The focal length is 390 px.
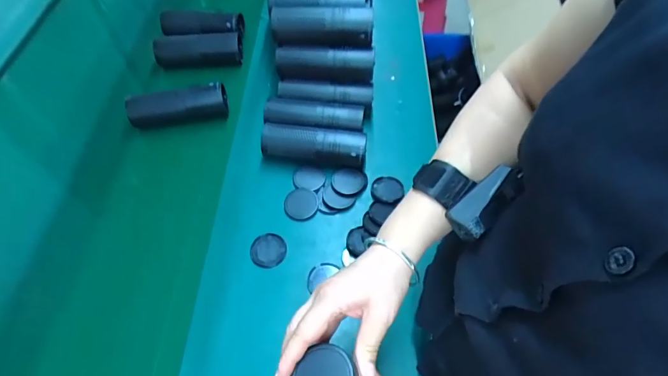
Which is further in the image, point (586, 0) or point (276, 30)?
point (276, 30)

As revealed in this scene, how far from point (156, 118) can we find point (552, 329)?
0.671 m

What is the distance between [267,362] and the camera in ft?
1.632

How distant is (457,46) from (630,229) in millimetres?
1467

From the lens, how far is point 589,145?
0.624 ft

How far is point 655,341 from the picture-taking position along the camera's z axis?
150 mm

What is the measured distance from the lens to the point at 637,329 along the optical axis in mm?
156

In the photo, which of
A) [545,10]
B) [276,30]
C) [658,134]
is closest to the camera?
[658,134]

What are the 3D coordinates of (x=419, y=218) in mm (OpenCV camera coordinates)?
(77, 28, 357)

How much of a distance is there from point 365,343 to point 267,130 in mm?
386

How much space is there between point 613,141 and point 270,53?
0.643m

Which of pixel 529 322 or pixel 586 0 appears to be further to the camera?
pixel 586 0

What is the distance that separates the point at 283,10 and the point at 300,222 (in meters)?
0.341

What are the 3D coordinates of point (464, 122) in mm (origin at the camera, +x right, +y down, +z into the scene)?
(126, -63, 380)

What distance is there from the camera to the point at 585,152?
192 mm

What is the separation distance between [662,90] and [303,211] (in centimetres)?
46.7

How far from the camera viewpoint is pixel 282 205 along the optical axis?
59.7 cm

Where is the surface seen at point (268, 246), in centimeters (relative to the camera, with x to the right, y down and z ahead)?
(-9.3, 8.4, 55.8)

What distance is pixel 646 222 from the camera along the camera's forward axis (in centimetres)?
16.4

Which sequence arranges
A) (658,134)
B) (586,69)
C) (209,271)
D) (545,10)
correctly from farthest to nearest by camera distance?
(545,10), (209,271), (586,69), (658,134)

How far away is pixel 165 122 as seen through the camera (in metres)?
0.699

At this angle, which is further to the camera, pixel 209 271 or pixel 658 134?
pixel 209 271

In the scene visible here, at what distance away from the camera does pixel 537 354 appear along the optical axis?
8.37 inches
